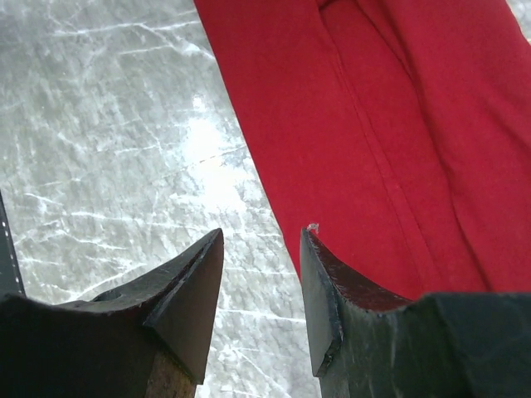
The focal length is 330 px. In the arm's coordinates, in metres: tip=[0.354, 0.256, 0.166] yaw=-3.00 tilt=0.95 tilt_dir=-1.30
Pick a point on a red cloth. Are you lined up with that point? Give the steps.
Red cloth: at (384, 109)
Spot straight below the gripper: (297, 227)
Gap right in the picture ≈ 0.077 m
Gap up in the picture ≈ 0.104 m
Picture right, in the arm's axes = (cos(yaw), sin(yaw)) = (cos(-3.00), sin(-3.00)) = (-0.990, -0.141)
Picture up, in the arm's axes = (-sin(yaw), cos(yaw)) = (0.141, -0.990)
Move = gap right × picture right + gap up × picture up = 0.077 × (-0.990, -0.141) + 0.104 × (0.141, -0.990) = (-0.062, -0.114) m
New position = tip + move = (0.354, 0.256) + (-0.062, -0.114) = (0.292, 0.142) m
Distance to move = √((-0.062)² + (-0.114)²) = 0.130 m
Lined up (within 0.02 m)? 0.130 ≥ 0.02, so no
